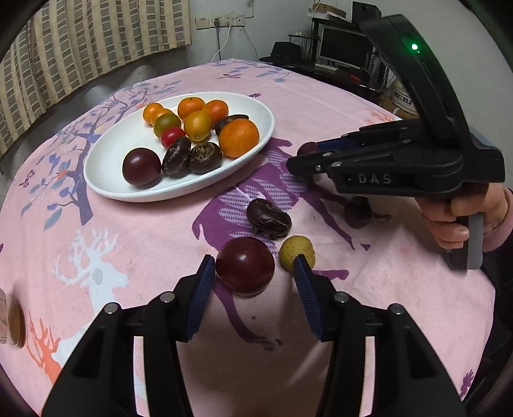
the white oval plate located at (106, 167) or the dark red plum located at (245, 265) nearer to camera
dark red plum
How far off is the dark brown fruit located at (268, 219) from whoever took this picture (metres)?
0.141
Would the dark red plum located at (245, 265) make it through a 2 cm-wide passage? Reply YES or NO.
NO
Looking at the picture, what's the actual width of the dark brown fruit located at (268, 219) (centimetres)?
2.5
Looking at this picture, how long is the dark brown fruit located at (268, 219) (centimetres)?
3.6
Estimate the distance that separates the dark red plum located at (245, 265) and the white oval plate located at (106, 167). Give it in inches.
9.0
